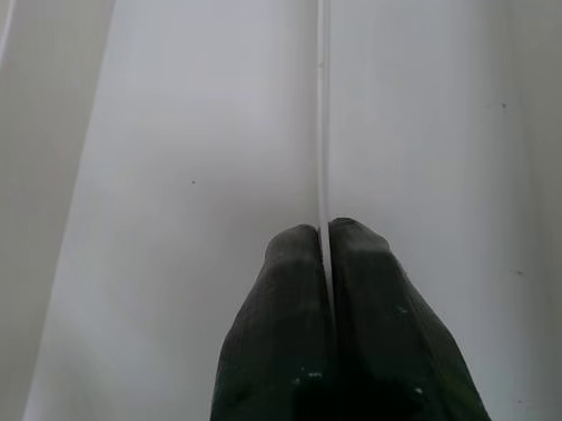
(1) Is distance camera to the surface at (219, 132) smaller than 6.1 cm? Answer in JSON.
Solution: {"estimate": false}
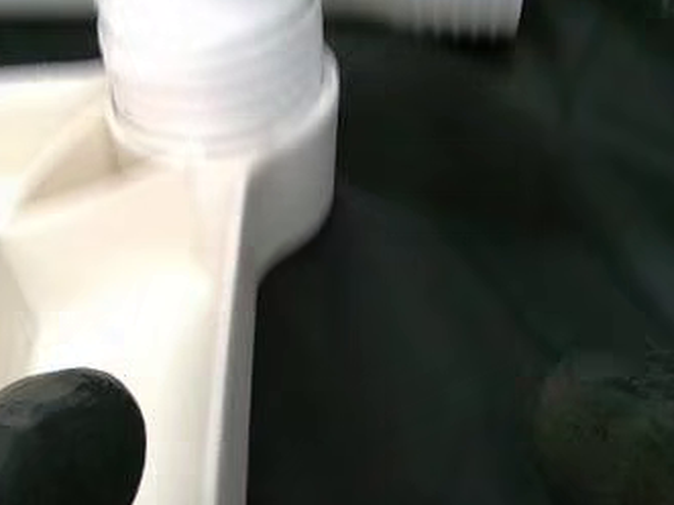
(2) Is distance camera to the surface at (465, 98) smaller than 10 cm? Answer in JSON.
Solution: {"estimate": false}
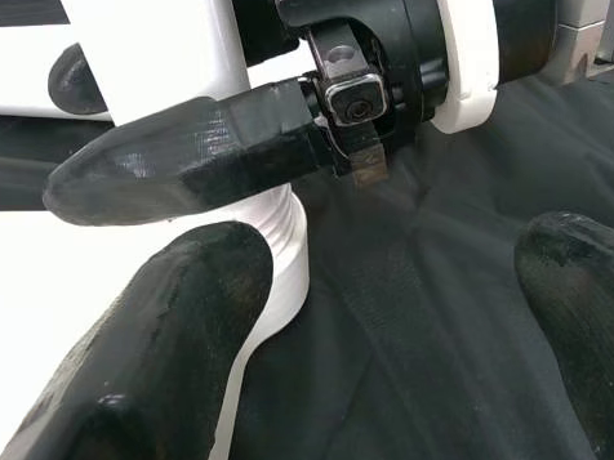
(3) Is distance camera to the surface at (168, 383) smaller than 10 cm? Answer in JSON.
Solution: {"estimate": true}
